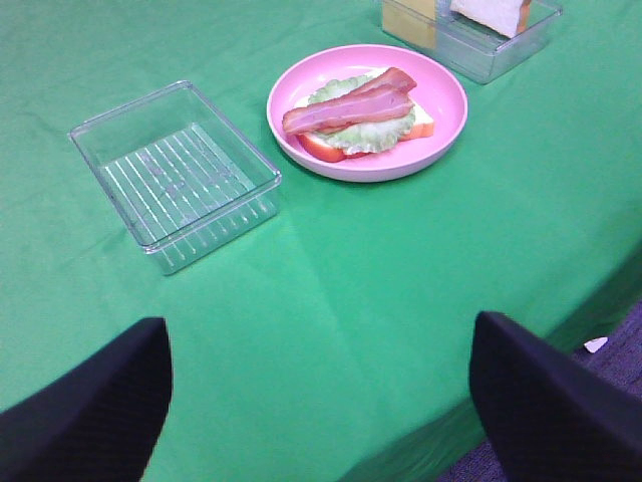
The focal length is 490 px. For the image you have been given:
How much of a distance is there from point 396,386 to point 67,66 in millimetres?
578

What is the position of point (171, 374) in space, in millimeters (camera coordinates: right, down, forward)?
(-36, 38, 121)

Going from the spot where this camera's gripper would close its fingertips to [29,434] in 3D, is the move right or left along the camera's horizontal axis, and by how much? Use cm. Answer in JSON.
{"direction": "left", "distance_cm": 4.1}

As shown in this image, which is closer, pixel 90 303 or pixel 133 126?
pixel 90 303

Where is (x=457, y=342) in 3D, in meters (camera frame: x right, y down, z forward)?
(0.106, 0.095, 0.380)

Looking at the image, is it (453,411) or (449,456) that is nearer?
(453,411)

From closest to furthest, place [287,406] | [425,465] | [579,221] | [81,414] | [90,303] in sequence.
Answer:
1. [81,414]
2. [287,406]
3. [425,465]
4. [90,303]
5. [579,221]

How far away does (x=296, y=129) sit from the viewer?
49.7 cm

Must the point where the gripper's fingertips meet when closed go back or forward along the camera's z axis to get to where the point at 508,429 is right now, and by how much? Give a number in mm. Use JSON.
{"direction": "back", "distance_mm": 19}

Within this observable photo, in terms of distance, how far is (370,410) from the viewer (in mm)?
351

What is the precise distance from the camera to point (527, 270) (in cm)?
41.8

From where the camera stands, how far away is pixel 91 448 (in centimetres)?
8.1

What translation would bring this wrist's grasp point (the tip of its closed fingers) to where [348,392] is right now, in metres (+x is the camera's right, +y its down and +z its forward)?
(0.021, 0.093, 0.238)

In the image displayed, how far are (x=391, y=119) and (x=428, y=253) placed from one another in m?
0.15

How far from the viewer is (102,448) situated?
0.09 metres

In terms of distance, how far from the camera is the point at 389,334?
1.267 feet

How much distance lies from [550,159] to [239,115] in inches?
13.20

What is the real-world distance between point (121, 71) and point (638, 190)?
23.55 inches

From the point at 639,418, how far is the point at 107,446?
87 millimetres

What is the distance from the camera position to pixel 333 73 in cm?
58.6

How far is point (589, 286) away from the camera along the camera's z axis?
1.366 ft

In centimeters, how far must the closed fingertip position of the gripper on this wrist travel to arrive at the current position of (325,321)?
27.9

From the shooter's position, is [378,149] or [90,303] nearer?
[90,303]

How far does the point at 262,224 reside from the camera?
1.522ft

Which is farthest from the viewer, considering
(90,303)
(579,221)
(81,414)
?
(579,221)

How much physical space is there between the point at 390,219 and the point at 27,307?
321mm

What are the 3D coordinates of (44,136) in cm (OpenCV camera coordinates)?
(-30.8, -9.3, 56.1)
